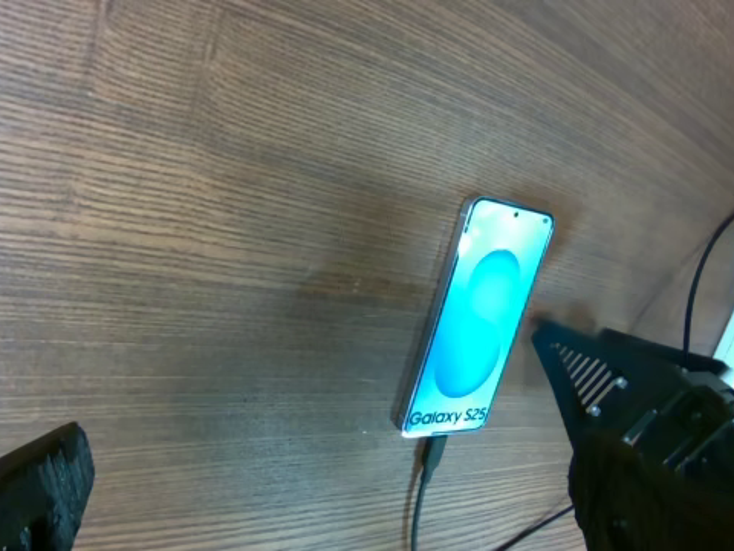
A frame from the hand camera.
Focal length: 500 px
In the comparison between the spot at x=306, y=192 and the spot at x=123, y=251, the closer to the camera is the spot at x=123, y=251.
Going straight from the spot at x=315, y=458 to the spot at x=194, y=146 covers 6.9 inches.
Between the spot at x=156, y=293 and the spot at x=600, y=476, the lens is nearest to the spot at x=600, y=476.
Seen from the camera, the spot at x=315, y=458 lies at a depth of 10.6 inches.
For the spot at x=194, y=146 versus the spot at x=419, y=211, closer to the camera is the spot at x=194, y=146.
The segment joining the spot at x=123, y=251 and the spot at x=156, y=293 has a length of 0.9 inches.
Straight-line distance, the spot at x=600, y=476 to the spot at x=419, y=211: 7.1 inches.
